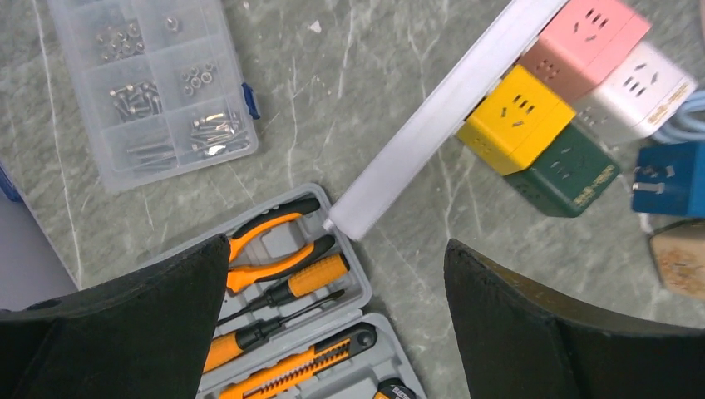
L/R of the long white socket strip at pixel column 436, row 120 w.r.t. gripper:
right
the yellow plug at pixel column 515, row 124 distance along gripper axis (inches):
5.3
hand lateral shift for the yellow plug at pixel column 515, row 124 (inches; use signs: + is right):
+5.0
the long white socket strip at pixel column 436, row 120 depth along approach from the gripper tips (inches):
5.0
